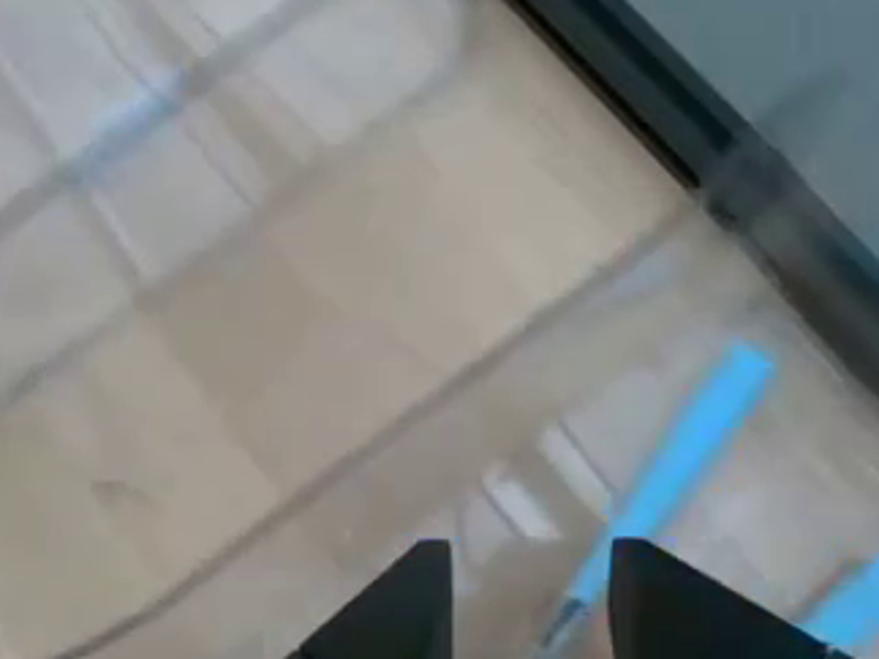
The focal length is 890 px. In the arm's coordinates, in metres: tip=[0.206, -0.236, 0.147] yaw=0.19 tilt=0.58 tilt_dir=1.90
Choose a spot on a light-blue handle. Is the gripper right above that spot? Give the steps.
Light-blue handle: pixel (725, 398)
Spot straight below the gripper: (525, 596)
Gap right in the picture ≈ 0.060 m
Gap up in the picture ≈ 0.058 m
Picture right, in the arm's axes = (cos(yaw), sin(yaw)) = (cos(0.19), sin(0.19)) = (0.982, 0.189)
Picture up, in the arm's axes = (-sin(yaw), cos(yaw)) = (-0.189, 0.982)
Move = gap right × picture right + gap up × picture up = 0.060 × (0.982, 0.189) + 0.058 × (-0.189, 0.982) = (0.048, 0.068) m
Goal = tip + move = (0.206, -0.236) + (0.048, 0.068) = (0.254, -0.168) m
Length of the move = √(0.048² + 0.068²) = 0.083 m
Lined up (within 0.02 m)? 0.083 ≥ 0.02, so no
